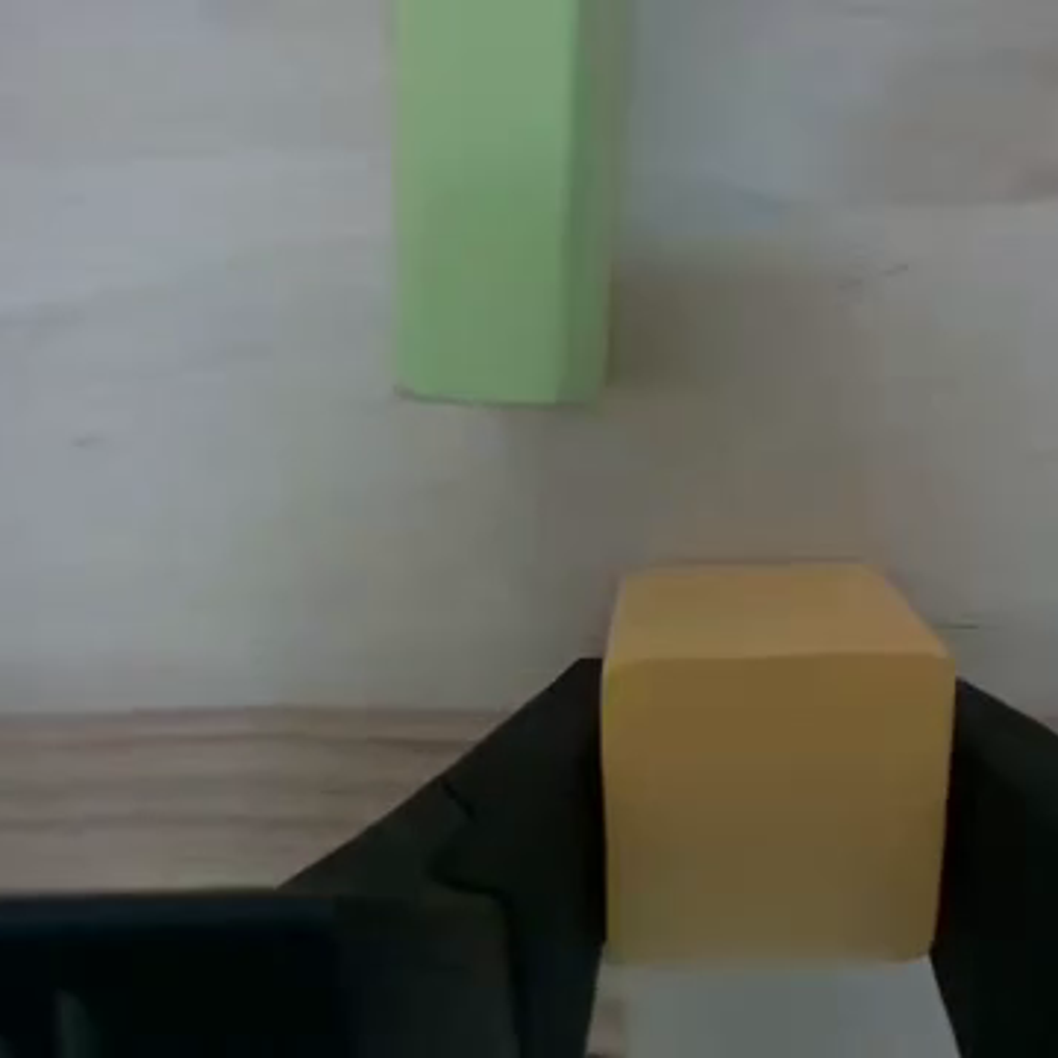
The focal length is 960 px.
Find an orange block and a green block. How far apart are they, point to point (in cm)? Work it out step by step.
Orange block: at (777, 662), depth ≈ 7.8 cm
Green block: at (509, 63), depth ≈ 6.8 cm
Offset in the image plane ≈ 4.9 cm
Depth offset = 7.8 − 6.8 = 1.0 cm
Straight-line distance = √(offset in the image plane² + depth offset²) = √(4.9² + 1.0²) = 5.0 cm
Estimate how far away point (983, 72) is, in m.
0.09
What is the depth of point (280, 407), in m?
0.10
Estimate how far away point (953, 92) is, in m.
0.09
